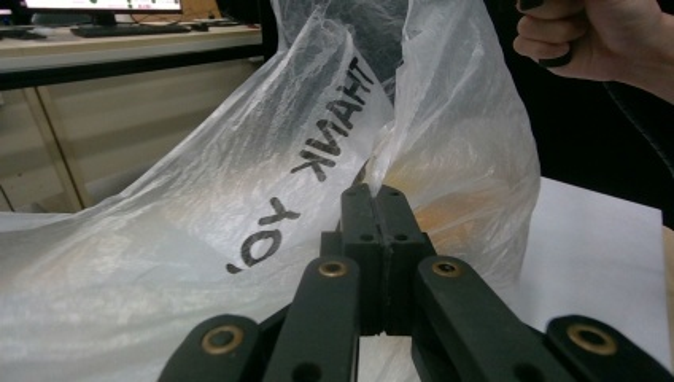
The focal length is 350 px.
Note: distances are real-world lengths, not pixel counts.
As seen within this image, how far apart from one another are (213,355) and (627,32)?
34.0 cm

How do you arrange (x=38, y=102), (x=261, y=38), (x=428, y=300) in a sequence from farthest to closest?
1. (x=261, y=38)
2. (x=38, y=102)
3. (x=428, y=300)

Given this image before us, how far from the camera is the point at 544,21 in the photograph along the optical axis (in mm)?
269

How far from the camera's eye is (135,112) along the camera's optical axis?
145.6 centimetres

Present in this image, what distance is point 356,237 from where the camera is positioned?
8.4 centimetres

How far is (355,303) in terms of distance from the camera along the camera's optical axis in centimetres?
6.2

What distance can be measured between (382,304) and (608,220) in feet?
1.770

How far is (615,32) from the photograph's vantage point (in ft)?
0.840

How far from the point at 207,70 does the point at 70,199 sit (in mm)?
812

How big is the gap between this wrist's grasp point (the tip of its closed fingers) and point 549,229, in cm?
43.4

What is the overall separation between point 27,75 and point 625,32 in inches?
43.71

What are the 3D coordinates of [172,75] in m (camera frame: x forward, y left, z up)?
(1.529, 0.734, 0.515)

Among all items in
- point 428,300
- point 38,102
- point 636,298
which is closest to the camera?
point 428,300

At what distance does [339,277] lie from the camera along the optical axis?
6.9cm

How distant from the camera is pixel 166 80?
1.510 m

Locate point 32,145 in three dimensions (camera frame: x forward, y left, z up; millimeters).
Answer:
(1186, 1056, 158)

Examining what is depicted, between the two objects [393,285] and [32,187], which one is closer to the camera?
[393,285]

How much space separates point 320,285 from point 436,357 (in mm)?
28

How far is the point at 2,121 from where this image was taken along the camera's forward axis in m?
1.101

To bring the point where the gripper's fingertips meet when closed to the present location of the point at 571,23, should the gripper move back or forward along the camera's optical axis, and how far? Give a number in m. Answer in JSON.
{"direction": "forward", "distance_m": 0.151}

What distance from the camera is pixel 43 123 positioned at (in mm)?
1201

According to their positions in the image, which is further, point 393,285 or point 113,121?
point 113,121

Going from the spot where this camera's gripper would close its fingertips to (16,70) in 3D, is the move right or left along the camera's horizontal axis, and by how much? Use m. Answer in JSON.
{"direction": "left", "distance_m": 0.754}

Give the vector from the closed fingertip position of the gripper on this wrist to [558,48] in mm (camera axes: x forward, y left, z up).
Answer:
(165, -171, 123)

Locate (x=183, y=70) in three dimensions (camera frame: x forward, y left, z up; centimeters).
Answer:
(156.2, 69.9, 54.8)

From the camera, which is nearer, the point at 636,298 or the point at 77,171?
the point at 636,298
